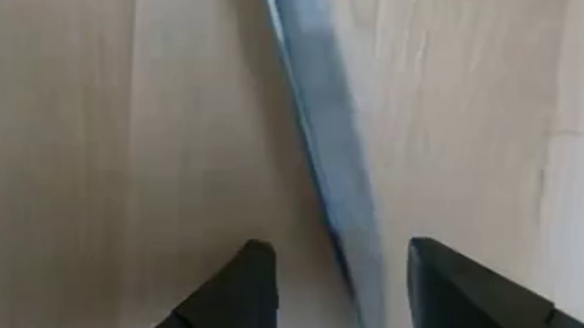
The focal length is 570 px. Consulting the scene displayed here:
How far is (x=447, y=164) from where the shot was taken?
12.4 centimetres

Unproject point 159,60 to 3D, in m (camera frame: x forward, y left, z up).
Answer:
(0.099, 0.023, 0.018)

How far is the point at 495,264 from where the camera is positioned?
132mm

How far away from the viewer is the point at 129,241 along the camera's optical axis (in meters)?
0.101

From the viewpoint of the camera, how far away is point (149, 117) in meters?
0.100

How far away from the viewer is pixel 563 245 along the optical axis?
140 millimetres

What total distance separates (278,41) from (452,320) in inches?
2.27

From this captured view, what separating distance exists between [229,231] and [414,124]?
1.76 inches

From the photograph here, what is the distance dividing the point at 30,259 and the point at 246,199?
3.9 centimetres

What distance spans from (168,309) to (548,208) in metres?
0.092

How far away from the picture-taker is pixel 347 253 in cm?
11.6

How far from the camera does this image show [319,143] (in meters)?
0.111

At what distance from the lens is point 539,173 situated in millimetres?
134

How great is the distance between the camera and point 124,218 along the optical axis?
0.100 m

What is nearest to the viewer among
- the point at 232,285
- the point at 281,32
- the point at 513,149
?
the point at 232,285

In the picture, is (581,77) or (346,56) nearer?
(346,56)

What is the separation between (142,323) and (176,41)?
2.04 inches

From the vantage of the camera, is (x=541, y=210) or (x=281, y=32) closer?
(x=281, y=32)

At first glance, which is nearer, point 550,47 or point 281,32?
point 281,32

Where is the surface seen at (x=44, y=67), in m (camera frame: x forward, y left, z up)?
(0.092, 0.041, 0.016)

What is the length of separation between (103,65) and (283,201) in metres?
0.041

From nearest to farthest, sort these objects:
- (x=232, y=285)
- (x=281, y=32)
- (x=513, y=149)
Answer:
(x=232, y=285), (x=281, y=32), (x=513, y=149)

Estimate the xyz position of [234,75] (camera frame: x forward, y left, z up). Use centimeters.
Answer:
(10.4, 1.1, 1.6)
